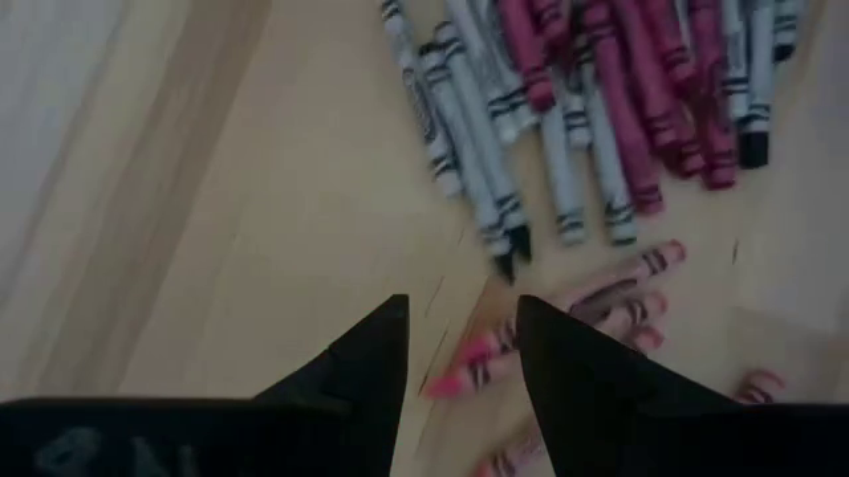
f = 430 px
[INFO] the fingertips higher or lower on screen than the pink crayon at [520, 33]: lower
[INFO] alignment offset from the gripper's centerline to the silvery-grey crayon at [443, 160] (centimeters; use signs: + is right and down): -0.5, -3.0
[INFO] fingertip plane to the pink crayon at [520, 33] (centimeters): 7.1
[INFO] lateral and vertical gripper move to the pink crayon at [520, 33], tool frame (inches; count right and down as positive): 0.9, -2.9
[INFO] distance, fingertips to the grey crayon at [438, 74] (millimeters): 91
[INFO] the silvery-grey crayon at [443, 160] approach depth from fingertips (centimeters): 5.7
